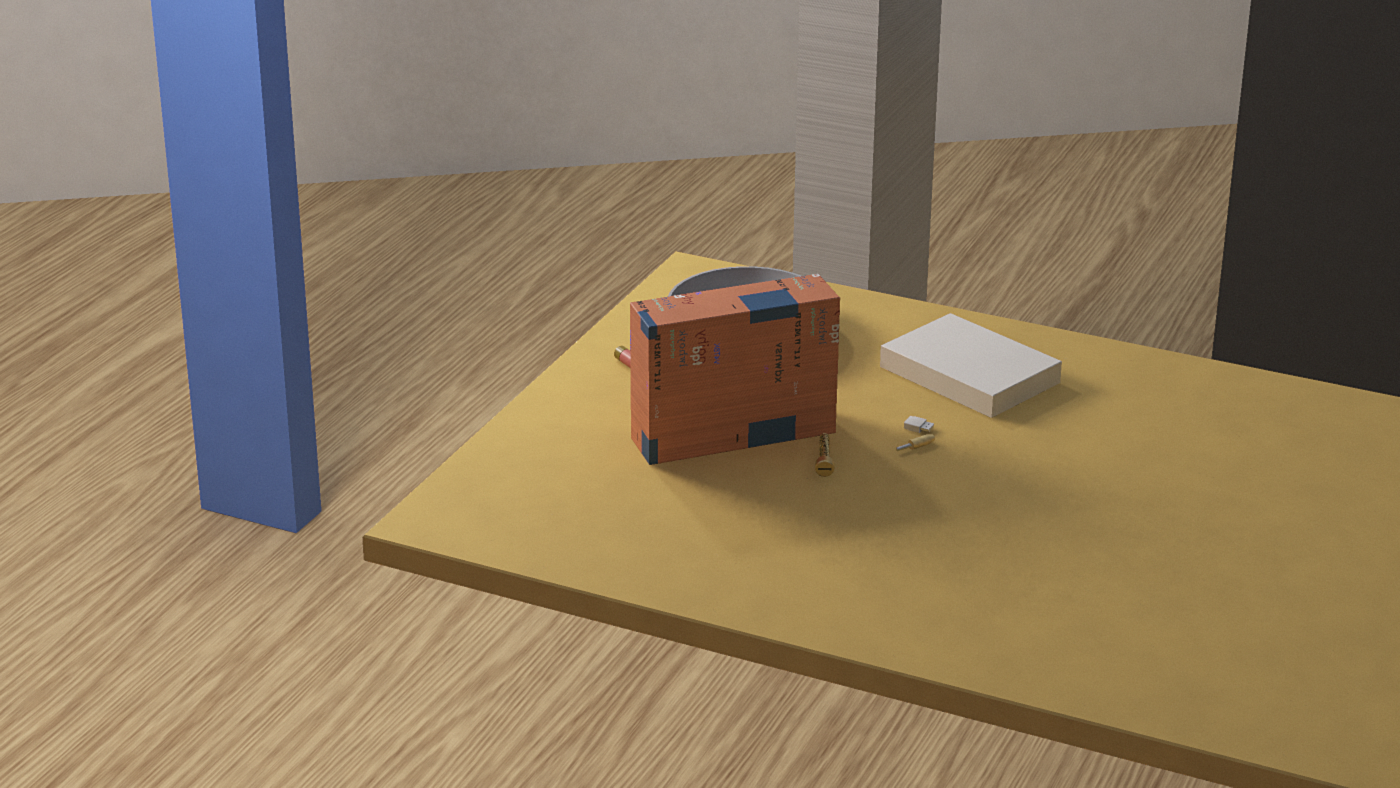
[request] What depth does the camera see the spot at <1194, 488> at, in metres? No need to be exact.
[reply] 2.6 m.
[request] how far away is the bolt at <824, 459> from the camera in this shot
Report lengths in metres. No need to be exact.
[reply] 2.6 m.
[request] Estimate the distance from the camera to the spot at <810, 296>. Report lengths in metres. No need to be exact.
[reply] 2.6 m.
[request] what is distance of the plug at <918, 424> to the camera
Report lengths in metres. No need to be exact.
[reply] 2.7 m.
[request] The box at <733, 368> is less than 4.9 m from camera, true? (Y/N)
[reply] Y.
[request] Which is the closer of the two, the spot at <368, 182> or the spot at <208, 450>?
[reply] The spot at <208, 450>.
